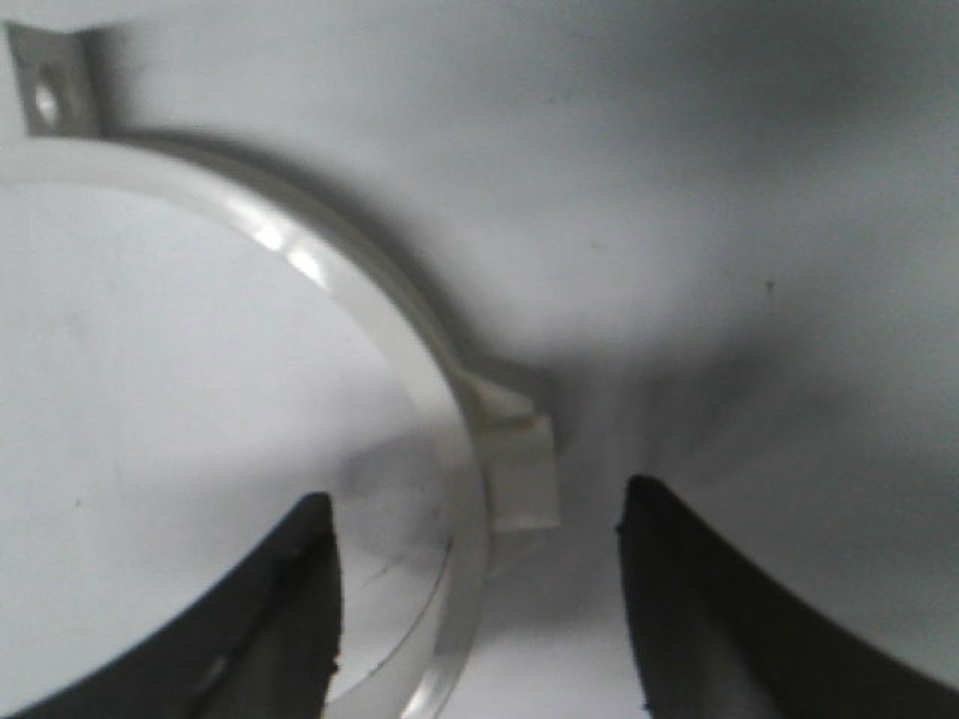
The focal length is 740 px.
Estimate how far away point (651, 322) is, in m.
0.131
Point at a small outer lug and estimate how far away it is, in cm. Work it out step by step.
Position in the image: (45, 81)
Endpoints: (49, 32), (49, 135)
Size in the image = 135 - 32 = 103 px
Physical size ≈ 1.7 cm
Distance = focal length · physical size / size in the image = 740 · 1.7 / 103 = 12.2 cm
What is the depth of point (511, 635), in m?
0.145
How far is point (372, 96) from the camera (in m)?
0.122
